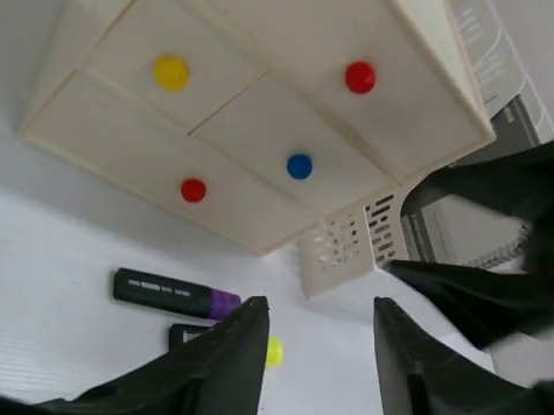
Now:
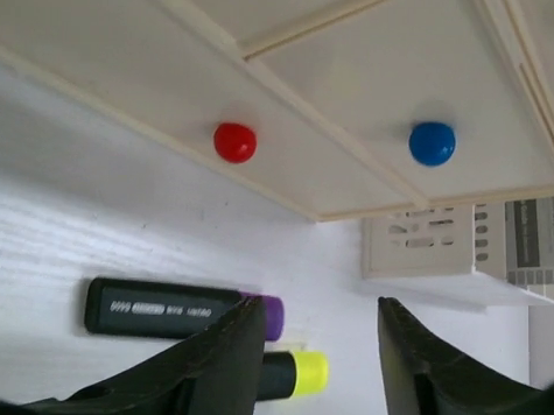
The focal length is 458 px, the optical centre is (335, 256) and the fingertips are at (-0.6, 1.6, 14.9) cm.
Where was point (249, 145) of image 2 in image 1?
[201, 191]
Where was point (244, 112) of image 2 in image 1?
[195, 171]
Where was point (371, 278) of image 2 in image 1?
[311, 297]
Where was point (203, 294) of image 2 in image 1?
[184, 284]
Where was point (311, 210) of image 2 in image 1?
[257, 245]
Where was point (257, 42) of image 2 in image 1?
[192, 124]
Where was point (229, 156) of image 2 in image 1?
[192, 200]
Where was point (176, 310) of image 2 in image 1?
[167, 289]
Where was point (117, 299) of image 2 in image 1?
[131, 278]
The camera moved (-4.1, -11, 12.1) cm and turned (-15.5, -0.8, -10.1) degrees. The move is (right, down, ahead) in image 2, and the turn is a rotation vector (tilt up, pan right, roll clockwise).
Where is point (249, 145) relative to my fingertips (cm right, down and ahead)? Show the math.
In image 1: (201, 191)
Lens distortion: small
Without the rotation = (201, 191) rotated by (15.5, 0.8, 10.1) degrees = (223, 32)
Disparity in y = 32 - 145 = -113 px
Pixels from centre = 32 - 256 = -224 px
Depth = (focal length · move down - pixels from centre · move ahead) / disparity = (458 · (-11) - (-224) · 12.1) / (-113) = (-5038 - (-2710.4)) / (-113) = -2327.6 / (-113) = 20.6 cm
Right of the camera = (x - centre x) · depth / focal length = (249 - 335) · 20.6 / 458 = -3.9 cm
Down from the camera = (y - centre y) · depth / focal length = (145 - 256) · 20.6 / 458 = -5.0 cm
Offset = (right, down, depth) - fingertips = (-3.9, -5.0, 20.6) - (-0.6, 1.6, 14.9) = (-3.3, -6.6, 5.7) cm
Between the fingers? no
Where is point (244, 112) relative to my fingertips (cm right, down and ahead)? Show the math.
In image 1: (195, 171)
Lens distortion: small
Without the rotation = (195, 171) rotated by (15.5, 0.8, 10.1) degrees = (218, 8)
Disparity in y = 8 - 112 = -104 px
Pixels from centre = 8 - 256 = -248 px
Depth = (focal length · move down - pixels from centre · move ahead) / disparity = (458 · (-11) - (-248) · 12.1) / (-104) = (-5038 - (-3000.8)) / (-104) = -2037.2 / (-104) = 19.6 cm
Right of the camera = (x - centre x) · depth / focal length = (244 - 335) · 19.6 / 458 = -3.9 cm
Down from the camera = (y - centre y) · depth / focal length = (112 - 256) · 19.6 / 458 = -6.2 cm
Offset = (right, down, depth) - fingertips = (-3.9, -6.2, 19.6) - (-0.6, 1.6, 14.9) = (-3.3, -7.8, 4.7) cm
Between the fingers? no
